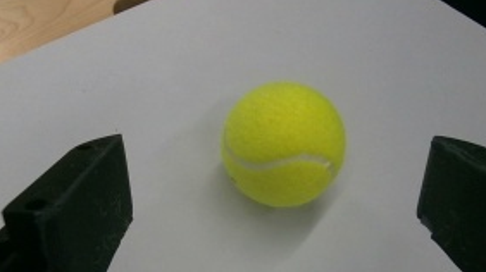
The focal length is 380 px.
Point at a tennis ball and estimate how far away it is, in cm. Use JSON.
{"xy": [283, 140], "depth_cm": 17.2}
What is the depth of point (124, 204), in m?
0.100
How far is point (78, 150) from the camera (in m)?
0.091
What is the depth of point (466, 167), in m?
0.085
